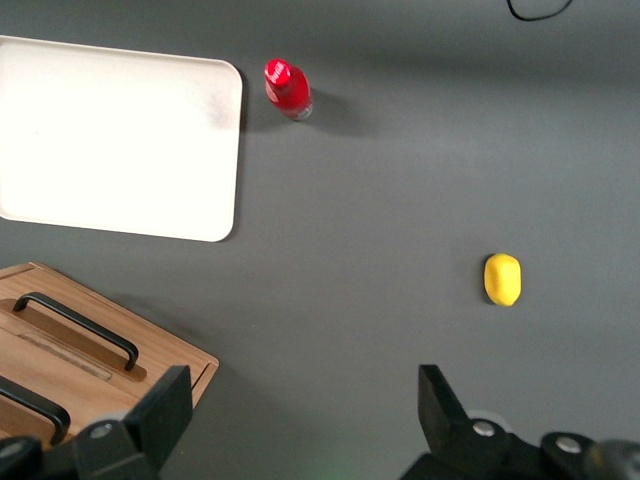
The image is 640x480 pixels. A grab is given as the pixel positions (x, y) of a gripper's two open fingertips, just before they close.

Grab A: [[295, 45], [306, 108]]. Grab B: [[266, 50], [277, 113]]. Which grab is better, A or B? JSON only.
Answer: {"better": "B", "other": "slips"}

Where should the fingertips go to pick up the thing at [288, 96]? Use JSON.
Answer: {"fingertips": [[246, 90], [317, 80]]}

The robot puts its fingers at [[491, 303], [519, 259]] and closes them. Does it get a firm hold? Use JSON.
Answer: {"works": true}

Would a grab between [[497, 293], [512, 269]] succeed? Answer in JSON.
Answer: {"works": false, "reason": "too_narrow"}

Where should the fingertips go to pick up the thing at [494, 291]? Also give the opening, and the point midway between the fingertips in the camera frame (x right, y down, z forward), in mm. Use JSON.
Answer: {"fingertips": [[478, 295], [522, 259]], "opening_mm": 86, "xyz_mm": [274, 58, 599]}

